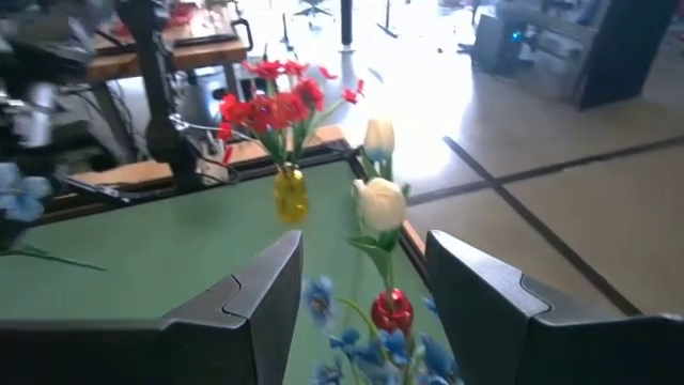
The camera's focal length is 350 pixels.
**Give me the position of the red vase, taking the gripper's closed fingertip point as the reference, in m along the camera axes (x right, y down, z forward).**
0.047, 0.128, 0.282

**how far away is the blue flower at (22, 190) from the gripper's fingertips in x, y and z? use m and camera axes x right, y down, z forward, measuring from the fingertips.**
-0.299, -0.017, 0.203

